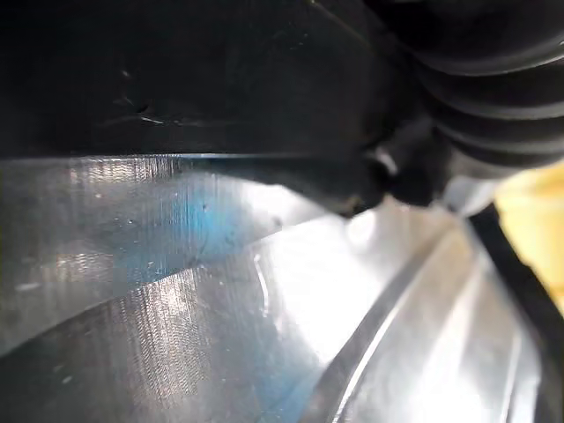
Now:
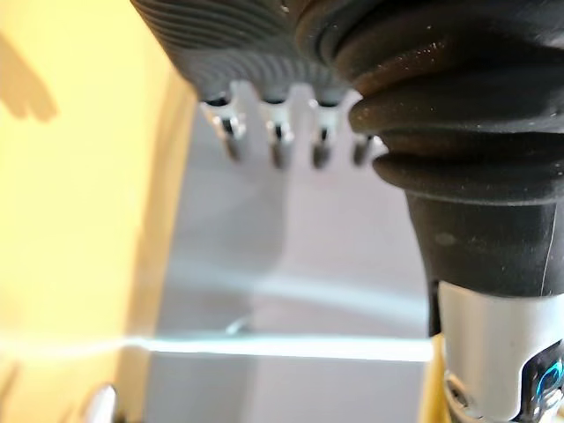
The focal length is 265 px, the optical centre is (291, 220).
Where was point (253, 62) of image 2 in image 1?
moved
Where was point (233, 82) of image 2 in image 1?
moved
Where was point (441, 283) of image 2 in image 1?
on the gripper
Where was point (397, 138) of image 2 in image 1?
on the gripper
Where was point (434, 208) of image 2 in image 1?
on the gripper
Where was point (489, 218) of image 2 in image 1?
on the gripper
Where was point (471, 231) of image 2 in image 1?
on the gripper
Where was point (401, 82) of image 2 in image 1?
on the gripper
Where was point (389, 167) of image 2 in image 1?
on the gripper
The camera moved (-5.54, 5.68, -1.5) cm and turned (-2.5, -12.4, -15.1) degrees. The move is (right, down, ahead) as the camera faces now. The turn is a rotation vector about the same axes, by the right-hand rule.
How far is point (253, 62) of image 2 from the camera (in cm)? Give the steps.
Same point in image 1: it moved, so can't triangulate
Depth by eye ~ 8.7 cm
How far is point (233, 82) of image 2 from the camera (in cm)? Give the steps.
Same point in image 1: it moved, so can't triangulate
Depth by eye ~ 10.0 cm
